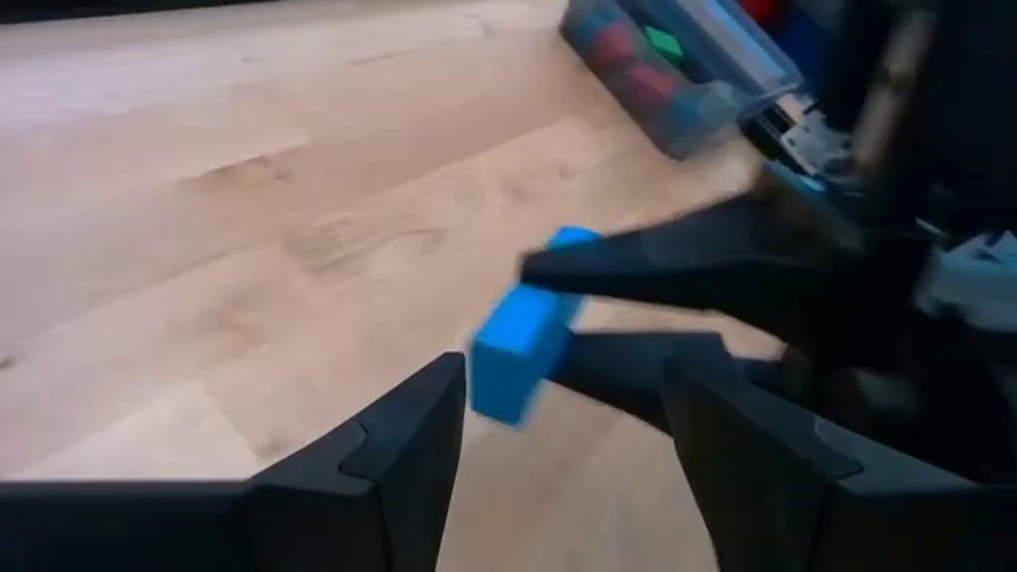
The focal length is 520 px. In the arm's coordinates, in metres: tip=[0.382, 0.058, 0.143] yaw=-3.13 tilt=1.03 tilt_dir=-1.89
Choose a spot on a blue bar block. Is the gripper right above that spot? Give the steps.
Blue bar block: pixel (517, 348)
Spot straight below the gripper: (522, 407)
Error right in the picture ≈ -0.007 m
Error up in the picture ≈ 0.010 m
Picture right, in the arm's axes = (cos(yaw), sin(yaw)) = (cos(-3.13), sin(-3.13)) = (-1.000, -0.012)
Picture up, in the arm's axes = (-sin(yaw), cos(yaw)) = (0.012, -1.000)
Move = error right * picture right + error up * picture up = -0.007 * (-1.000, -0.012) + 0.010 * (0.012, -1.000) = (0.007, -0.010) m
Target = tip + move = (0.382, 0.058) + (0.007, -0.010) = (0.389, 0.048) m
Distance to move = sqrt(0.007^2 + (-0.010)^2) = 0.012 m
Lined up (within 0.02 m)? 0.012 < 0.02, so yes
